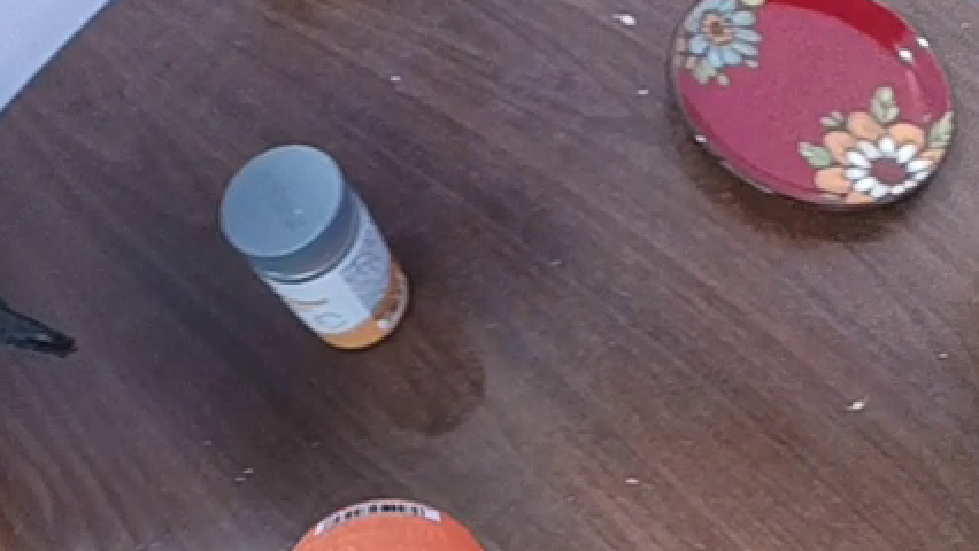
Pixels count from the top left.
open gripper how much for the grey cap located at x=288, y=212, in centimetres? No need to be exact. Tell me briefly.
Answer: The grey cap located at x=288, y=212 is approximately 5 centimetres in width.
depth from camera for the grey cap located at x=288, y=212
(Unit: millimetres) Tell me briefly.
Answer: The grey cap located at x=288, y=212 is at a depth of 298 millimetres.
